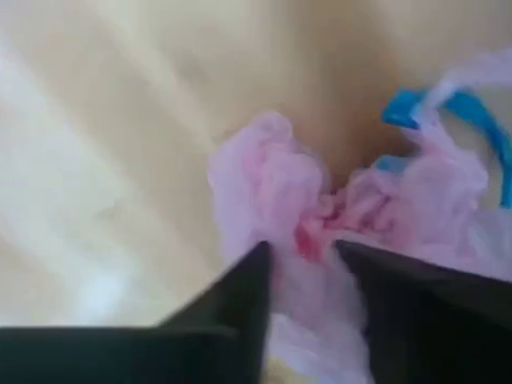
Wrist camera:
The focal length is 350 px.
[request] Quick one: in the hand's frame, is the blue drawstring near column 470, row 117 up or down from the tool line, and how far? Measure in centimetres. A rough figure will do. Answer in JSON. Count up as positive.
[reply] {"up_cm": 3}
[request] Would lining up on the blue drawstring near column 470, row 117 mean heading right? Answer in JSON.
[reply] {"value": true}
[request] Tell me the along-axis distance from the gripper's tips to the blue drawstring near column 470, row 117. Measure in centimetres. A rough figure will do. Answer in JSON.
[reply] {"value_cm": 6}
